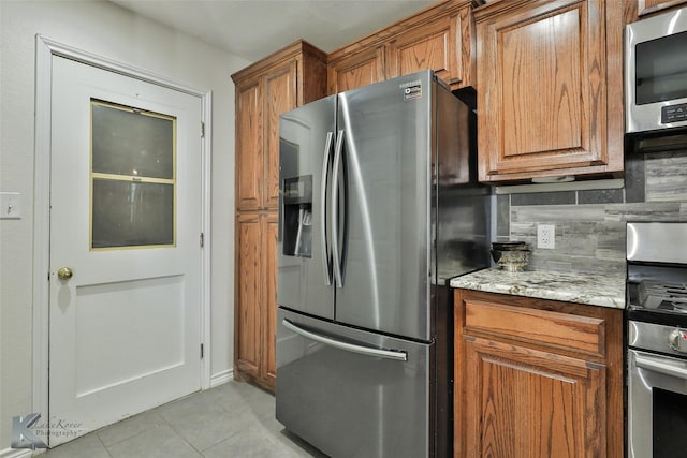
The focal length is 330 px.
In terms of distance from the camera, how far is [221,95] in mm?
2525

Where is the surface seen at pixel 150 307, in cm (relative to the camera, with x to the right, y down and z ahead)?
(-125, 51, 216)

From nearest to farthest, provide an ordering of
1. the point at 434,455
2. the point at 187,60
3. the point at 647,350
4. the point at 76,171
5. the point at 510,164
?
the point at 647,350 < the point at 434,455 < the point at 510,164 < the point at 76,171 < the point at 187,60

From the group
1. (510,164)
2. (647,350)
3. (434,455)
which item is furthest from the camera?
(510,164)

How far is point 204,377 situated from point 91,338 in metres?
0.79

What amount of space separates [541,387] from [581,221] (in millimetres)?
895

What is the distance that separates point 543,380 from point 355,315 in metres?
0.74

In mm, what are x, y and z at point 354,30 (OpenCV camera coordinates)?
(75, -1319, 2217)

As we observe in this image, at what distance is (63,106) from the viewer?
5.95 ft

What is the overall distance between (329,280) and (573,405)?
1015 mm

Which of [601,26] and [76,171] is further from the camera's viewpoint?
[76,171]

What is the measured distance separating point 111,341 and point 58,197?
2.88 feet

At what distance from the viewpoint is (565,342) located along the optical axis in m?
1.17

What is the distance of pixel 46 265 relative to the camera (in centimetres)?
175

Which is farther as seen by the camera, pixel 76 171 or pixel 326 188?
pixel 76 171

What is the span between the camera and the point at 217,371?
2.49 m

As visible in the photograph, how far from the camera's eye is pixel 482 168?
5.35 feet

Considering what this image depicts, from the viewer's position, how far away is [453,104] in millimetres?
1486

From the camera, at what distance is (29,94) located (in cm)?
170

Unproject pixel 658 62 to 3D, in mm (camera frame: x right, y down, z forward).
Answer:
(1156, -611, 1225)

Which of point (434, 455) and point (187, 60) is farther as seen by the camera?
point (187, 60)

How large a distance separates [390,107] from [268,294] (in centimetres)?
149

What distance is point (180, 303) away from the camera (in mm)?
2309
